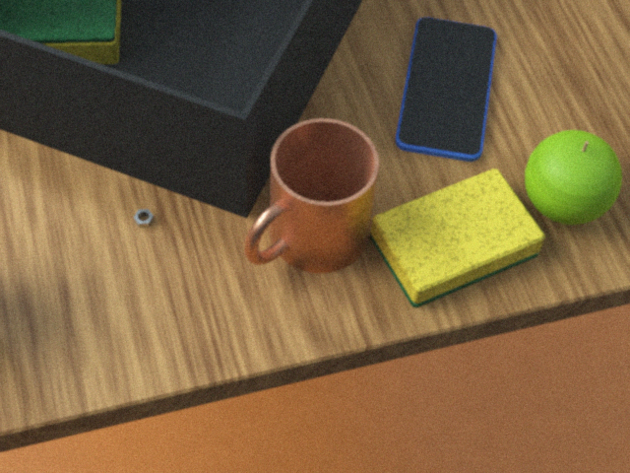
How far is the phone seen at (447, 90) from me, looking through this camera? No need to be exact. Its depth is about 93 cm.
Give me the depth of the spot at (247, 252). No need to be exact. 78 cm, roughly.
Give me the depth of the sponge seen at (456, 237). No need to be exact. About 82 cm from the camera.
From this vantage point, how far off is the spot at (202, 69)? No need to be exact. It's about 94 cm away.
